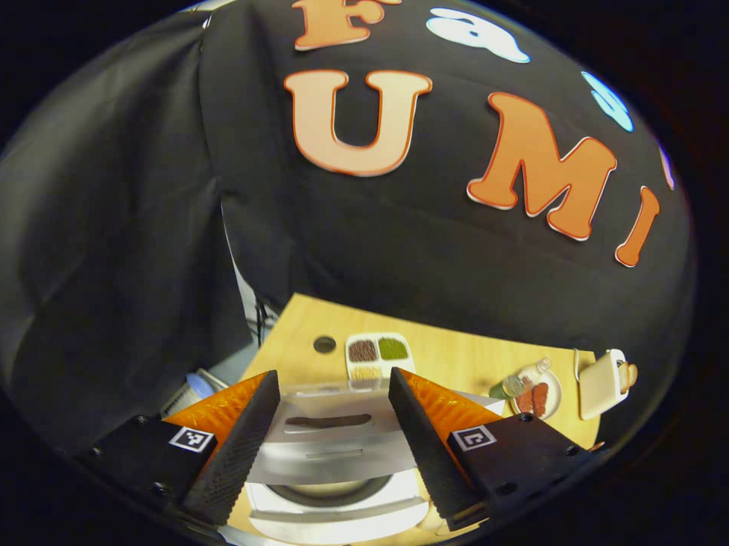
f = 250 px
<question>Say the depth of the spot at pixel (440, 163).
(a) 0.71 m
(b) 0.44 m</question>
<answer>b</answer>
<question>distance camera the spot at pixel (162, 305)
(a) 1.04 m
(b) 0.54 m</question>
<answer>b</answer>
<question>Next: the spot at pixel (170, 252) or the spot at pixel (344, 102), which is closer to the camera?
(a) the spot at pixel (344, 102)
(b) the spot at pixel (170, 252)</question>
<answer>a</answer>
